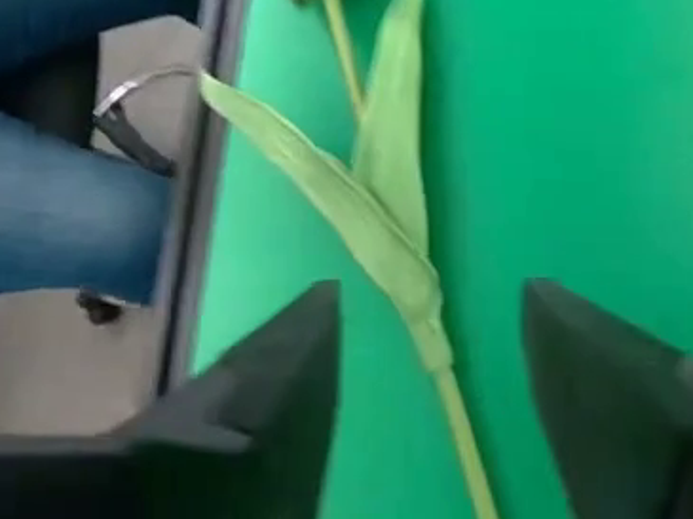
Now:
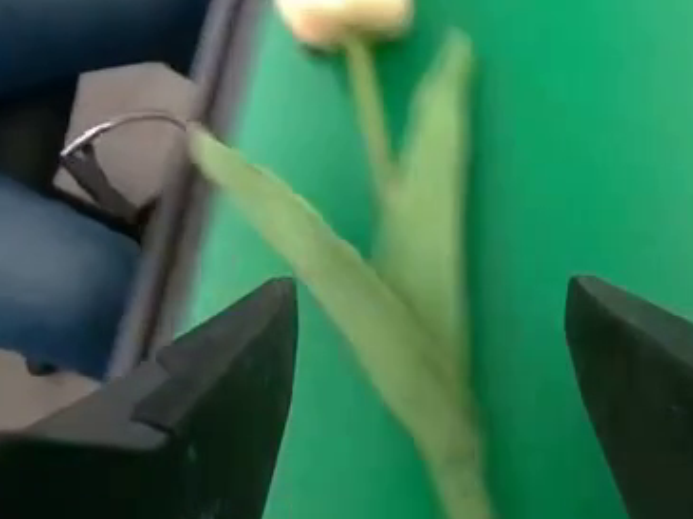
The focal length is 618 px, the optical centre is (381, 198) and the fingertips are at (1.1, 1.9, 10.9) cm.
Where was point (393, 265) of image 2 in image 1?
[364, 165]
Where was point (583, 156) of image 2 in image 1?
[522, 74]
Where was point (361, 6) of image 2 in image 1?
out of view
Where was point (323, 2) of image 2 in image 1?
out of view
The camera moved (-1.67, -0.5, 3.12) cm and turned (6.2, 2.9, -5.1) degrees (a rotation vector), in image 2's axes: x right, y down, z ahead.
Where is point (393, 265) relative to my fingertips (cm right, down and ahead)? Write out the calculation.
Same point in image 1: (364, 165)
Lens distortion: small
Corrected for the turn = (364, 165) rotated by (-6.2, -2.9, 5.1) degrees = (333, 229)
Shift in x = 333 - 393 = -60 px
Pixels from centre = 333 - 381 = -48 px
Depth = (focal length * move right - pixels from centre * move ahead) / shift = (618 * (-1.67) - (-48) * 3.12) / (-60) = (-1032.06 - (-149.76)) / (-60) = -882.3 / (-60) = 14.7 cm
Right of the camera = (x - centre x) * depth / focal length = (393 - 381) * 14.7 / 618 = 0.3 cm
Down from the camera = (y - centre y) * depth / focal length = (265 - 198) * 14.7 / 618 = 1.6 cm
Offset = (right, down, depth) - fingertips = (0.3, 1.6, 14.7) - (1.1, 1.9, 10.9) = (-0.8, -0.3, 3.8) cm
Between the fingers? no
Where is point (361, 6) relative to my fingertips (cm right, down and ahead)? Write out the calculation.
Same point in image 1: out of view, so can't triangulate
Depth by eye ~ 16.7 cm
Right of the camera = (x - centre x) * depth / focal length = (361 - 381) * 16.7 / 618 = -0.5 cm
Down from the camera = (y - centre y) * depth / focal length = (6 - 198) * 16.7 / 618 = -5.2 cm
Offset = (right, down, depth) - fingertips = (-0.5, -5.2, 16.7) - (1.1, 1.9, 10.9) = (-1.6, -7.1, 5.8) cm
Between the fingers? no
